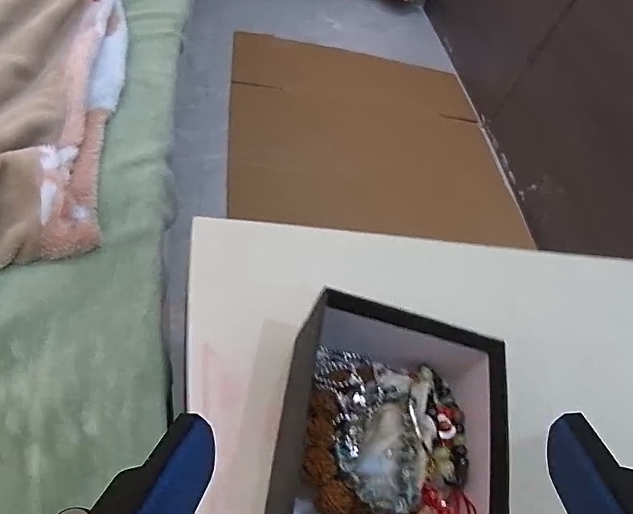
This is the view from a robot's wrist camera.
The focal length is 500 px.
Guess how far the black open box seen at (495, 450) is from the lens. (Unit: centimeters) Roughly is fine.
22 cm from the camera.

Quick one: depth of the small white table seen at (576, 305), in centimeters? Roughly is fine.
It's roughly 37 cm from the lens.

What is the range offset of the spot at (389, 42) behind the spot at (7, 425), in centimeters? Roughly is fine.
124 cm.

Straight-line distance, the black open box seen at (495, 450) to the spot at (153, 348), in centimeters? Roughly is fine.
approx 19 cm

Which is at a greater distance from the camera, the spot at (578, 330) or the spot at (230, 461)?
the spot at (578, 330)

